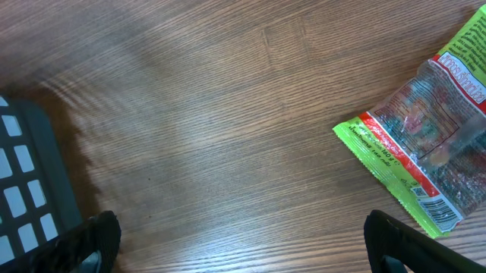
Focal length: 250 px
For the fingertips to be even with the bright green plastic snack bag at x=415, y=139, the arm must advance 117 mm.
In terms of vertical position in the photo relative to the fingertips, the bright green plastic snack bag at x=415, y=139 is further up.
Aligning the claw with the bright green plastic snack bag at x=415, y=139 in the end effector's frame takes 148 mm right and 22 mm down.
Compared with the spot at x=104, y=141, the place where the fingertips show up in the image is lower.
